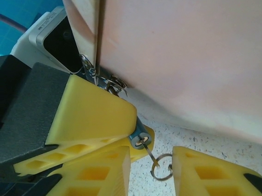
Prompt: Gripper-to-tiny blue padlock at pixel 139,133 alignment offset, please.
Response: left: 0.6 cm, up: 1.1 cm

